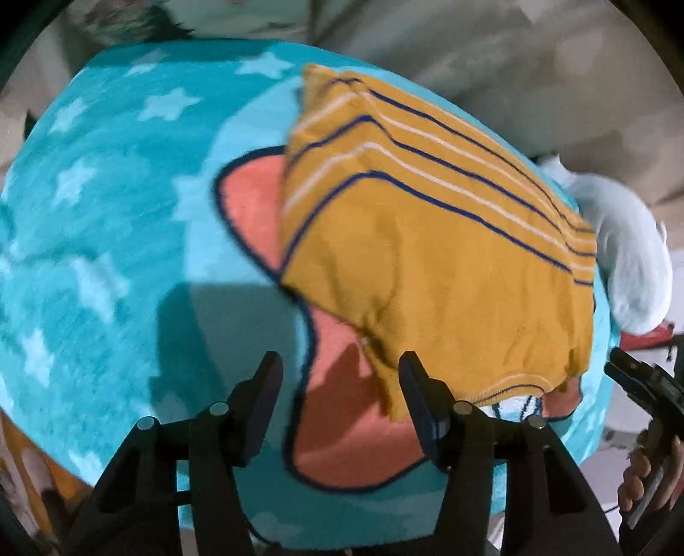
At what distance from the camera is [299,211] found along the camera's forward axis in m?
0.158

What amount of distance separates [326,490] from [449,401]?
13.6 cm

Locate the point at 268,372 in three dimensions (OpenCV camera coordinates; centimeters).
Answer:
(-2.8, 3.3, 9.6)

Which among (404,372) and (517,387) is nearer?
(404,372)

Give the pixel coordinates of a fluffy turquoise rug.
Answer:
(107, 223)

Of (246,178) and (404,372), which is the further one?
(246,178)

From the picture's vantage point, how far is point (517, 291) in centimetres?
18.9

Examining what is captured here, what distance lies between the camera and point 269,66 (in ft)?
0.604

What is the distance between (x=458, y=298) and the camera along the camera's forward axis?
16.9cm

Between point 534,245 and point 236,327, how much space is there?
0.260 meters

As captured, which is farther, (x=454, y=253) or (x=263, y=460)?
(x=454, y=253)

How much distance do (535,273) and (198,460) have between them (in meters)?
0.274

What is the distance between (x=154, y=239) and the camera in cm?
14.1

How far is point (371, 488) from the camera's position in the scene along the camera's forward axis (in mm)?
157

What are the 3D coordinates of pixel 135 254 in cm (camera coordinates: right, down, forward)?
(-13.7, -2.2, 13.5)

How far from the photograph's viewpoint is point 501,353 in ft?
0.576

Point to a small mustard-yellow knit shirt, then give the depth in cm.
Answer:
[449, 265], 17.0 cm

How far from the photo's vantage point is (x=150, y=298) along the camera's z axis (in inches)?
5.34

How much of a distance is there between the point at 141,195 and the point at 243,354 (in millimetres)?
136
